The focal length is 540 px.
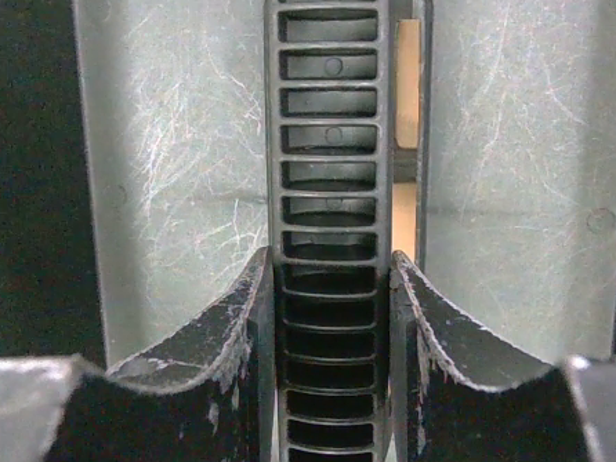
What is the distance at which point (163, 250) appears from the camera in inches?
7.21

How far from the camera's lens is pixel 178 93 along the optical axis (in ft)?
0.559

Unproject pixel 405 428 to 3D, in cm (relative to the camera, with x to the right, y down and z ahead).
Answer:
(1.8, 3.6, 10.1)

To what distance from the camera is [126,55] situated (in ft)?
0.555

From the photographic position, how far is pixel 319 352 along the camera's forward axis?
0.129 metres

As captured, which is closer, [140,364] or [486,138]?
[140,364]

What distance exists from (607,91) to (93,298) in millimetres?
177

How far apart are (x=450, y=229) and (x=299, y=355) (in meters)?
0.070

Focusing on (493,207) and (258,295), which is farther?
(493,207)

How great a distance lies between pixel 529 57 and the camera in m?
0.159

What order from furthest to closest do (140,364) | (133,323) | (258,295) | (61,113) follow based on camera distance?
1. (133,323)
2. (61,113)
3. (258,295)
4. (140,364)

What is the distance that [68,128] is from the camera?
16.8 cm

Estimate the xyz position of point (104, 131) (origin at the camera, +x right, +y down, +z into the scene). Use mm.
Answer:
(-65, -32, 175)

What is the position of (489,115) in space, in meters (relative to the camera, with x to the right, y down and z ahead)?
(0.057, -0.036, 0.163)

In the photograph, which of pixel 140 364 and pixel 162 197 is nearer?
pixel 140 364

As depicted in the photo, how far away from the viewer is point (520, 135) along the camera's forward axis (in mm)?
164

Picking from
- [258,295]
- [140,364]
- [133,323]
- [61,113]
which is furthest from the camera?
[133,323]

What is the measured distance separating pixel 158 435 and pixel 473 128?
0.139 meters

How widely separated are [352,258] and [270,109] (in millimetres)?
37

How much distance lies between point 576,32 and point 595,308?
0.090m

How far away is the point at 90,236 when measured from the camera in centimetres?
18.1

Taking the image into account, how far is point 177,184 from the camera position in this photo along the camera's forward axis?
6.99 inches

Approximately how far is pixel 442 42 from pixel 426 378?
11.7cm
